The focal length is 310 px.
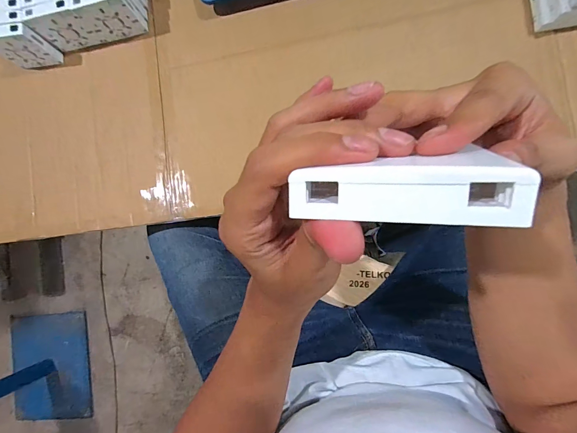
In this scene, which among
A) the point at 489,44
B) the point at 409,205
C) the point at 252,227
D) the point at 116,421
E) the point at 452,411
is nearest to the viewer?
the point at 409,205

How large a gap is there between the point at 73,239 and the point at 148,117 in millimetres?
1089

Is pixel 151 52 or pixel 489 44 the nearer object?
pixel 489 44

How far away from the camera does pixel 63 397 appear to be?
4.092 ft

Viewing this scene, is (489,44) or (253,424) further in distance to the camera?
(489,44)

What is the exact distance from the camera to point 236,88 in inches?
21.25

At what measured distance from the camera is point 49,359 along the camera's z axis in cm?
125.4

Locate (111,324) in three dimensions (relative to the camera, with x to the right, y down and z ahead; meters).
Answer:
(-0.763, 0.464, 1.276)

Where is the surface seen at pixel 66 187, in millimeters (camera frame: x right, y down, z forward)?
(-414, -53, 552)

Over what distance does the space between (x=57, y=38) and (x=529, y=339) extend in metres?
0.798

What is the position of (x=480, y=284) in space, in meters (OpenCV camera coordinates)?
(0.173, 0.062, 0.295)

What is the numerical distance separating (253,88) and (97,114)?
0.299 meters

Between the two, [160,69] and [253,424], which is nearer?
[253,424]

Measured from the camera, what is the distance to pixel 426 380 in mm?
360

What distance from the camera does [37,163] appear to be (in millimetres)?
558

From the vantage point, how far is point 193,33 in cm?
55.0

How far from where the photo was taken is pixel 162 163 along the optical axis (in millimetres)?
535

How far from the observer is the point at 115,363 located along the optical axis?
125.1 cm

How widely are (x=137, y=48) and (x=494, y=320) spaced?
671 mm

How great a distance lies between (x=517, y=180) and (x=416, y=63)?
489 mm

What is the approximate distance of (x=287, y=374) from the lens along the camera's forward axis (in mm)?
301

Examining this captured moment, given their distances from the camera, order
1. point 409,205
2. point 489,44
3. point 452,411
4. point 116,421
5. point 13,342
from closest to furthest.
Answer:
point 409,205 → point 452,411 → point 489,44 → point 116,421 → point 13,342

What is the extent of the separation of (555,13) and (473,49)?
0.096 meters
